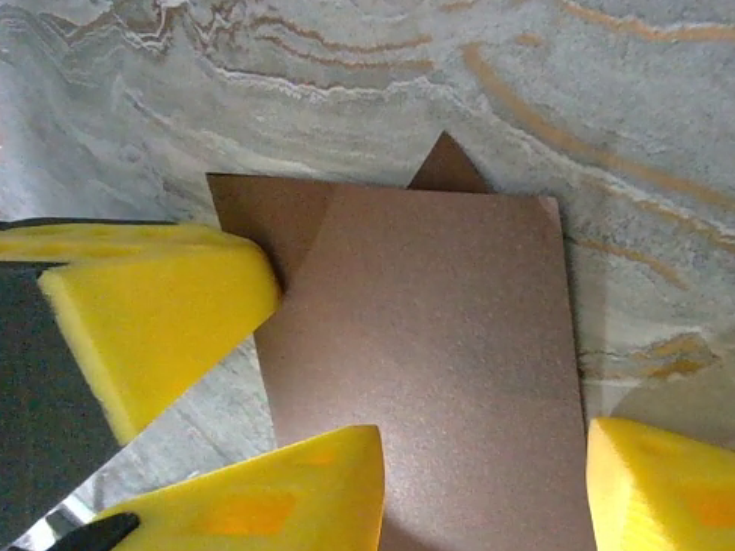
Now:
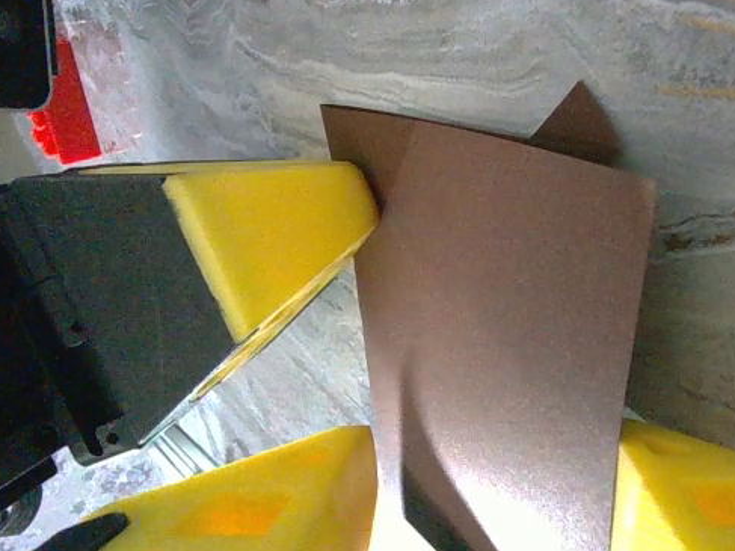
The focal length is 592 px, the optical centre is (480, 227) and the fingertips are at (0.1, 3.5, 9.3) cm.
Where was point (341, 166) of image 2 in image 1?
[239, 244]
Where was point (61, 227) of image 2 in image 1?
out of view
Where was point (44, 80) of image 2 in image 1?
out of view
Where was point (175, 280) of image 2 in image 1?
[50, 381]
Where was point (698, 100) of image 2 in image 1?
[599, 253]
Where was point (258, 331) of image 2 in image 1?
[148, 425]
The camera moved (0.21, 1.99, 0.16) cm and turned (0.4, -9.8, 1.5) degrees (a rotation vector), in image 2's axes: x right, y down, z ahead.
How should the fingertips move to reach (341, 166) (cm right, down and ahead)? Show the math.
Same point in image 1: (239, 244)
Lens distortion: small
Without the rotation = (239, 244) rotated by (-0.4, 9.8, -1.5) degrees = (351, 252)
Parallax in y = 252 - 166 = 86 px
Pixels from centre = 252 - 227 = 25 px
Depth = (focal length * move down - pixels from centre * move ahead) / parallax = (592 * 1.99 - 25 * 0.16) / 86 = (1178.08 - 4) / 86 = 1174.08 / 86 = 13.7 cm
Right of the camera = (x - centre x) * depth / focal length = (341 - 480) * 13.7 / 592 = -3.2 cm
Down from the camera = (y - centre y) * depth / focal length = (166 - 227) * 13.7 / 592 = -1.4 cm
Offset = (right, down, depth) - fingertips = (-3.2, -1.4, 13.7) - (0.1, 3.5, 9.3) = (-3.3, -4.9, 4.4) cm
If I closed now, would that point be between the fingertips? no
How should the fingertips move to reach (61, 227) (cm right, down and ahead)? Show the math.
Same point in image 1: out of view, so can't triangulate
Depth by eye ≈ 11.5 cm
Right of the camera ≈ -8.3 cm
Down from the camera ≈ 0.0 cm
Offset = (right, down, depth) - fingertips = (-8.3, 0.0, 11.5) - (0.1, 3.5, 9.3) = (-8.4, -3.5, 2.2) cm
If I closed now, would that point be between the fingertips? no
